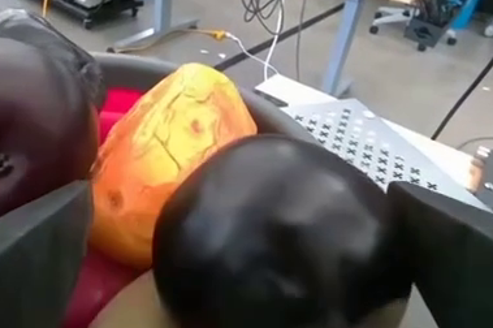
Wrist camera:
[request] Relative to the gripper, how far over to the left or right is the dark fruit at [273, 237]?
[reply] Best guess: 0.4 cm right.
[request] depth of the dark fruit at [273, 237]
[reply] Roughly 8.5 cm from the viewpoint.
